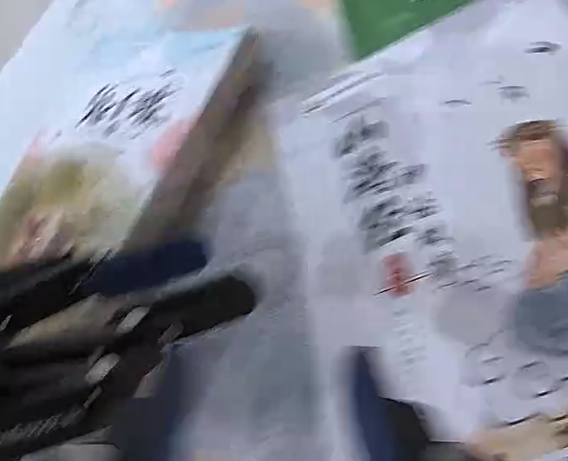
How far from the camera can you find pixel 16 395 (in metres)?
0.13

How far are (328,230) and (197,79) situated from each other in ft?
0.43

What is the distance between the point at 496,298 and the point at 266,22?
0.25 metres

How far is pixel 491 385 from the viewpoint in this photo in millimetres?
172

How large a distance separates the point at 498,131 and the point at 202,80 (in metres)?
0.17

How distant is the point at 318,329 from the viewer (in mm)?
217

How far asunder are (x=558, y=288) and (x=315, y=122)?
0.16 m

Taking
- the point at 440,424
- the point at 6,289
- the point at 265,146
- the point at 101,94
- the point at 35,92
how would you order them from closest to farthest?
1. the point at 440,424
2. the point at 6,289
3. the point at 265,146
4. the point at 101,94
5. the point at 35,92

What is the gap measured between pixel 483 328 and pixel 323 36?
0.21m

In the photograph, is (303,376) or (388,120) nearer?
(303,376)

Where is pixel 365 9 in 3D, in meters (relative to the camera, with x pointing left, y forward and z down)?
(-0.052, 0.291, -0.139)

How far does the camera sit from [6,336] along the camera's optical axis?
0.626 ft

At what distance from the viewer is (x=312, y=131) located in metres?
0.27

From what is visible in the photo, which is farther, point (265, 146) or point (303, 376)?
point (265, 146)

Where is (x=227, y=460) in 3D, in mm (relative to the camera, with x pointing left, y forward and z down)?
(24, 207, 104)

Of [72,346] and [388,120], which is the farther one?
[388,120]

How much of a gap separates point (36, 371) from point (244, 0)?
0.32m

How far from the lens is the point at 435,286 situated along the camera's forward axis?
0.659 ft

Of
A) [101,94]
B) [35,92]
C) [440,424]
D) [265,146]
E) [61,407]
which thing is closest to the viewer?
[61,407]

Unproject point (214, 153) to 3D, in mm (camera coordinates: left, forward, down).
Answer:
(42, 298, -46)

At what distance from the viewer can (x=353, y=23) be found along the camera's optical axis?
0.29 m

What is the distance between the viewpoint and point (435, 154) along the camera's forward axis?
22.8 cm

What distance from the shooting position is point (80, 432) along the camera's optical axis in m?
0.13
